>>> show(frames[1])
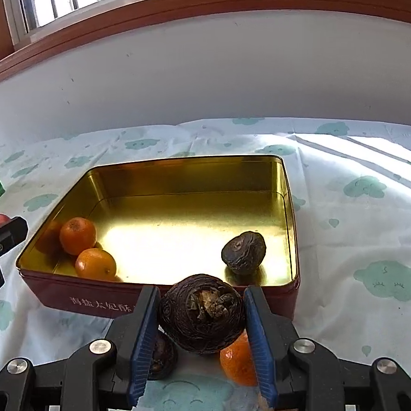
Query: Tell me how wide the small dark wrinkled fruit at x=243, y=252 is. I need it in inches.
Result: Just about 1.4 in.
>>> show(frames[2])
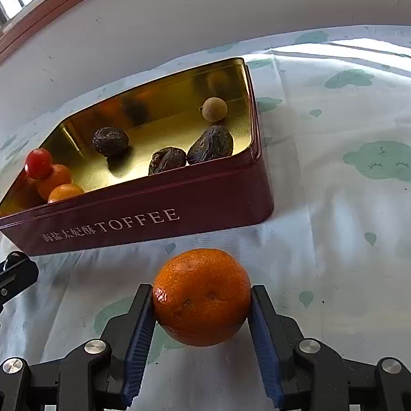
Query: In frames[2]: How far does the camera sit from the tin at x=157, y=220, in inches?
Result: It's 6.9 in away.
